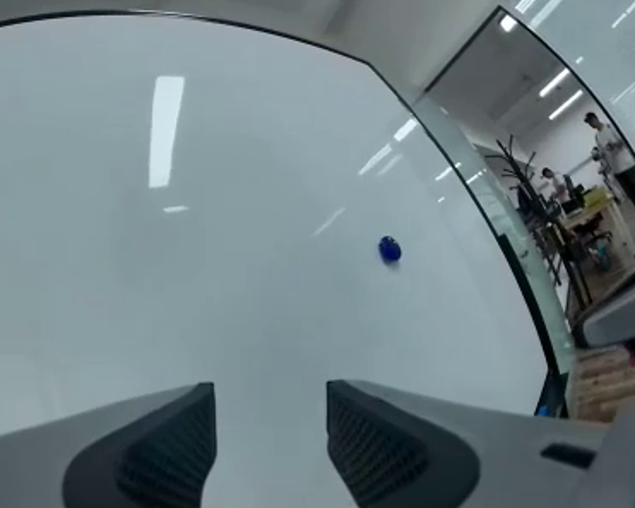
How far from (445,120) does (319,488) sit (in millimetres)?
2333

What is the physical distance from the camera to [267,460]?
0.14 meters

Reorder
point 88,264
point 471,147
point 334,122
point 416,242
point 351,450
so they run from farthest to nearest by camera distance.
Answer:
point 471,147, point 334,122, point 416,242, point 88,264, point 351,450

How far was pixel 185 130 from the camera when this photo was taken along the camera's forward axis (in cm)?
21.9

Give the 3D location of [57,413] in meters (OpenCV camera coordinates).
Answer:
(-0.142, 0.092, 0.087)

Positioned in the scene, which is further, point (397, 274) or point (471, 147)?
point (471, 147)

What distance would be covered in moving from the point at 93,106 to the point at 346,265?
11.61 inches

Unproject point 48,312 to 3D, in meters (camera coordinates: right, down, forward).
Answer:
(-0.161, 0.036, 0.106)

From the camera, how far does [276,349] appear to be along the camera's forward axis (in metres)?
0.18

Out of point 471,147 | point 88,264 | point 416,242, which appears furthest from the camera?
point 471,147

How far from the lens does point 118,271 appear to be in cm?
14.0

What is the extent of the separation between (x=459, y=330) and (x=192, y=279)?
30.7 centimetres

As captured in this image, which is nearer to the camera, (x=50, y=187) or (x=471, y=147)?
(x=50, y=187)

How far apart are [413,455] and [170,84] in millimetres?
358

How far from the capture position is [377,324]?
0.24 m

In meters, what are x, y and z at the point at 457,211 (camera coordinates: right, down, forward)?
(0.259, -0.078, 0.460)

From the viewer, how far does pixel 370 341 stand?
22.4 centimetres

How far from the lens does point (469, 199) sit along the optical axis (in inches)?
21.07

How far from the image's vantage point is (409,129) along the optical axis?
535mm

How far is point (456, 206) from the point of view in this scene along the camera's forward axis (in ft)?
1.53

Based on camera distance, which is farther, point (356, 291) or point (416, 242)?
point (416, 242)

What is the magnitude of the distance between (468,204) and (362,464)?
22.04 inches

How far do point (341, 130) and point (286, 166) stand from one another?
0.489ft
